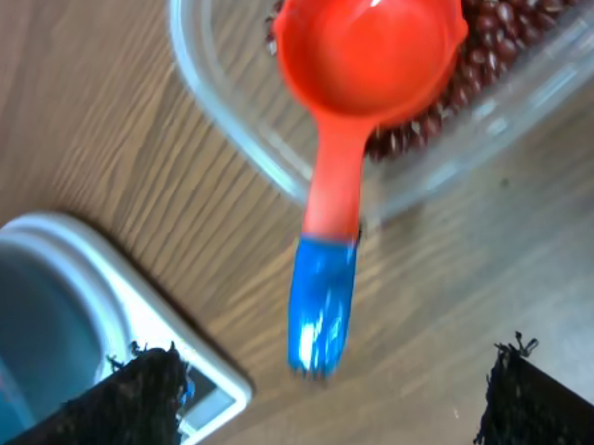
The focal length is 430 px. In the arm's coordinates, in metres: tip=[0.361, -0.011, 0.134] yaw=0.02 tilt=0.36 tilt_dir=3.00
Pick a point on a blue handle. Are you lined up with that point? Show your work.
Blue handle: pixel (324, 265)
Going straight down, the gripper lands at: (437, 190)
Offset right in the picture ≈ -0.025 m
Offset up in the picture ≈ -0.004 m
Picture right, in the arm's axes = (cos(yaw), sin(yaw)) = (cos(0.02), sin(0.02)) = (1.000, 0.020)
Picture up, in the arm's axes = (-sin(yaw), cos(yaw)) = (-0.020, 1.000)
Move = offset right × picture right + offset up × picture up = -0.025 × (1.000, 0.020) + (-0.004) × (-0.020, 1.000) = (-0.025, -0.005) m
Target = tip + move = (0.361, -0.011) + (-0.025, -0.005) = (0.336, -0.016) m
Distance to move = √((-0.025)² + (-0.005)²) = 0.025 m
Lined up (within 0.02 m)? 0.025 ≥ 0.02, so no
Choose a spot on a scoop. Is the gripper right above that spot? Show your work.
Scoop: pixel (372, 31)
Going straight down, the gripper lands at: (437, 190)
Offset right in the picture ≈ -0.025 m
Offset up in the picture ≈ 0.073 m
Picture right, in the arm's axes = (cos(yaw), sin(yaw)) = (cos(0.02), sin(0.02)) = (1.000, 0.020)
Picture up, in the arm's axes = (-sin(yaw), cos(yaw)) = (-0.020, 1.000)
Move = offset right × picture right + offset up × picture up = -0.025 × (1.000, 0.020) + 0.073 × (-0.020, 1.000) = (-0.026, 0.072) m
Target = tip + move = (0.361, -0.011) + (-0.026, 0.072) = (0.335, 0.061) m
Distance to move = √((-0.026)² + 0.072²) = 0.077 m
Lined up (within 0.02 m)? 0.077 ≥ 0.02, so no
